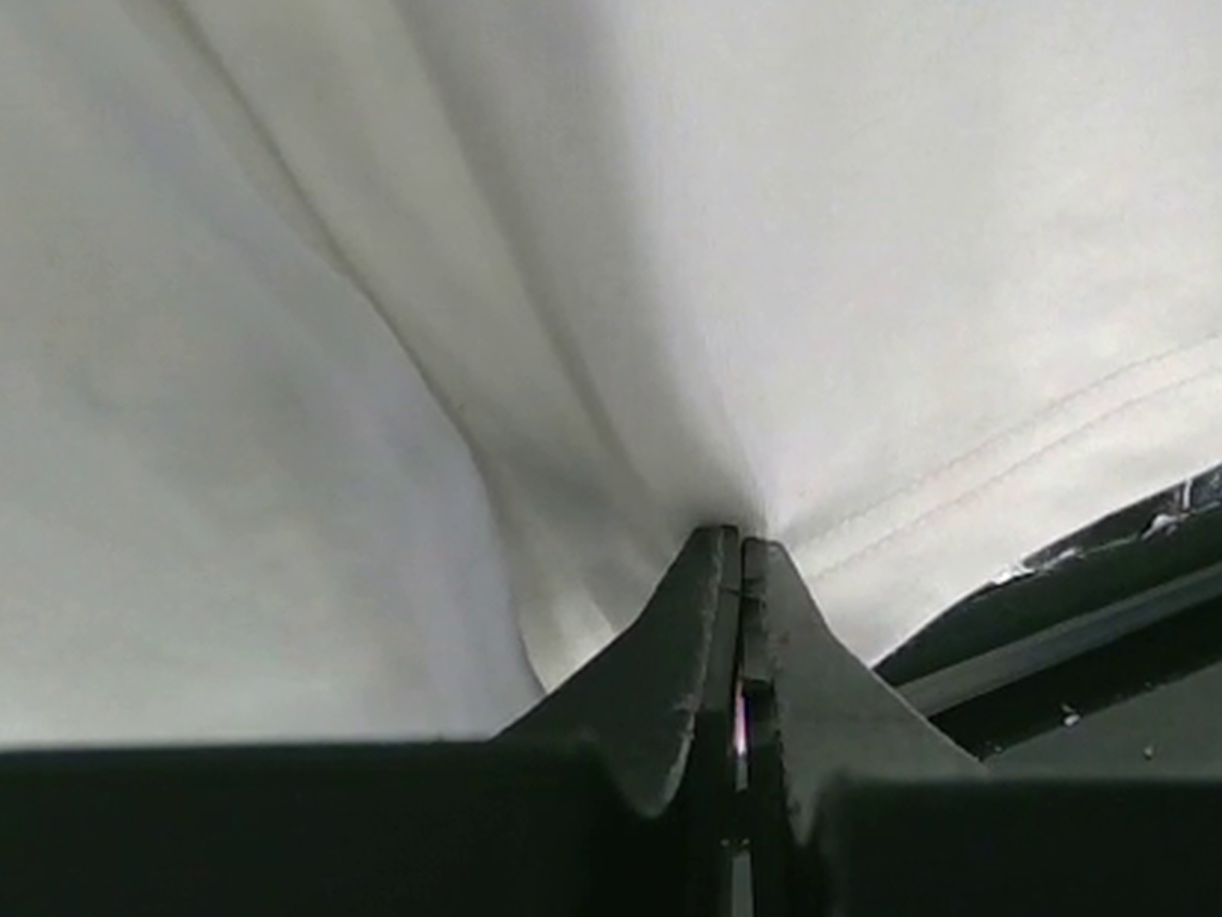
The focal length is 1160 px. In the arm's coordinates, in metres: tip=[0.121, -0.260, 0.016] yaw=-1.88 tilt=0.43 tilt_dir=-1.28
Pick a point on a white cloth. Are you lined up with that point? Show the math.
White cloth: at (796, 105)
Where the gripper would land: (721, 529)
Offset right in the picture: about 0.009 m
Offset up in the picture: about 0.058 m
Picture right, in the arm's axes = (cos(yaw), sin(yaw)) = (cos(-1.88), sin(-1.88)) = (-0.304, -0.953)
Picture up, in the arm's axes = (-sin(yaw), cos(yaw)) = (0.953, -0.304)
Move = offset right * picture right + offset up * picture up = 0.009 * (-0.304, -0.953) + 0.058 * (0.953, -0.304) = (0.053, -0.026) m
Goal = tip + move = (0.121, -0.260) + (0.053, -0.026) = (0.174, -0.286) m
Distance to move = sqrt(0.053^2 + (-0.026)^2) = 0.059 m
Lined up (within 0.02 m)? 0.059 >= 0.02, so no
